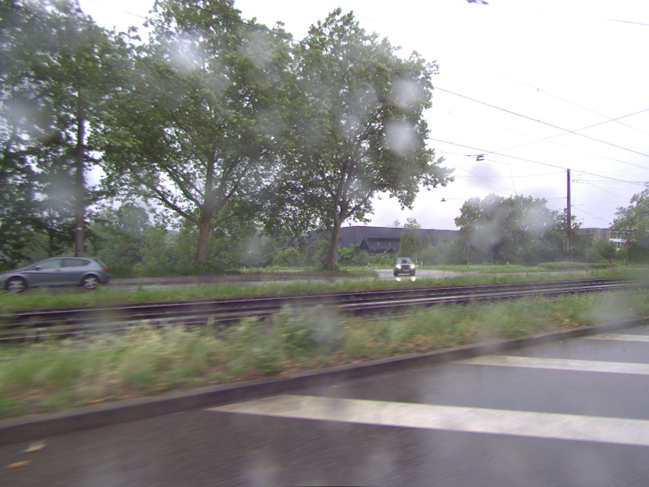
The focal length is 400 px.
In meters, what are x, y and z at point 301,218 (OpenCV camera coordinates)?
(-2.13, -2.23, 37.20)

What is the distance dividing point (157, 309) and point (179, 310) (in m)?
1.46

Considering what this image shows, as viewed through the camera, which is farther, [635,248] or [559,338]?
[635,248]

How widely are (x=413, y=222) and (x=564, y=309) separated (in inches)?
2714

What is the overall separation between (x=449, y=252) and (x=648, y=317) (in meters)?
61.0

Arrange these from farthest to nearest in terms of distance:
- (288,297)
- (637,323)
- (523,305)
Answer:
(288,297) > (637,323) > (523,305)

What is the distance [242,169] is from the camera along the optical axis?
99.6 ft

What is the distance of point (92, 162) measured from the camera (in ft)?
92.4

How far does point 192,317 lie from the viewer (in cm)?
825

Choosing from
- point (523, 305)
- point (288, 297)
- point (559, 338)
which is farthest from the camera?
point (288, 297)

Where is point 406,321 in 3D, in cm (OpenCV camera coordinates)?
(126, 114, 608)

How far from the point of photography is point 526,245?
211 ft

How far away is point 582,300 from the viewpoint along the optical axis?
832 cm

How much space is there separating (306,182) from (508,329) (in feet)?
83.9

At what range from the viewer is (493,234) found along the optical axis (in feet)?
205

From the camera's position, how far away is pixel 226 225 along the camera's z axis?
34352 millimetres

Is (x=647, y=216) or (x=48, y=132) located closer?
(x=48, y=132)

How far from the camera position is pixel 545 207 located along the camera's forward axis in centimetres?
6556

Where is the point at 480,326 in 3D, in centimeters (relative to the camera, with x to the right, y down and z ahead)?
(250, 128, 633)

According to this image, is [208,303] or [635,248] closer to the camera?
[208,303]

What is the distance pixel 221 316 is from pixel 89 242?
23263mm

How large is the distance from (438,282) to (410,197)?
24.7 meters

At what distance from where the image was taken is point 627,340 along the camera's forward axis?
8.48 meters
